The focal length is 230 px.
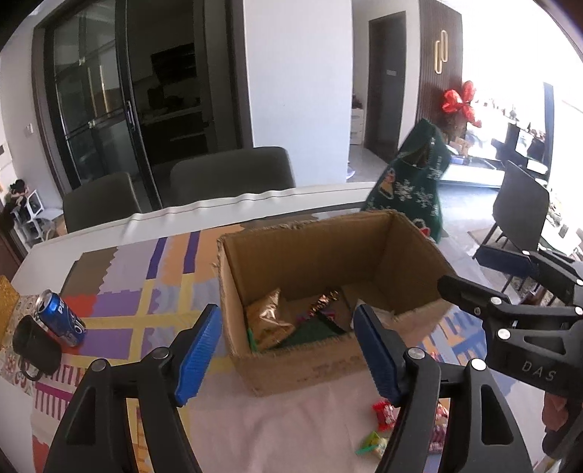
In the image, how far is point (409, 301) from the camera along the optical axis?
0.28 meters

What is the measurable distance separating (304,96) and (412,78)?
1664mm

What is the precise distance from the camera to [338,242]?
0.29m

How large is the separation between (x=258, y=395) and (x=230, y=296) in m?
0.14

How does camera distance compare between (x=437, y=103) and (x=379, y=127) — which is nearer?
(x=437, y=103)

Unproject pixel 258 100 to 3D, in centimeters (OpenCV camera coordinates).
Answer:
(-17.8, -74.9, 111.1)

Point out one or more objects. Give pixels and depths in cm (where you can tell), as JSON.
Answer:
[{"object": "blue soda can", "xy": [60, 317]}, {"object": "dark mug", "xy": [35, 348]}, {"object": "gold packet", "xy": [266, 323], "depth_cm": 27.5}, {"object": "green packet", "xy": [310, 332], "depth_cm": 28.5}, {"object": "open cardboard box", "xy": [321, 255], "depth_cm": 30.2}]

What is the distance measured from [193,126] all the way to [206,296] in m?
3.09

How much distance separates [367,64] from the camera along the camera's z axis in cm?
255.0

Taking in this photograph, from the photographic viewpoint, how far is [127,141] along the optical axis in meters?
2.29

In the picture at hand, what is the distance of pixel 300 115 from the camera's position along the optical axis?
1212 millimetres

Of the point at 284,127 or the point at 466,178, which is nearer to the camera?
the point at 284,127

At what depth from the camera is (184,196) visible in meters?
0.63

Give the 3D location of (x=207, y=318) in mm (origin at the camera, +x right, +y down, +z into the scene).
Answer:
(-38, 37, 97)

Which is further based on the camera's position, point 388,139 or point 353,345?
point 388,139

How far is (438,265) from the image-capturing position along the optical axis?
22.4 centimetres

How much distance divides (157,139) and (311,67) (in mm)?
2643

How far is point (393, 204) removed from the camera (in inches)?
15.04
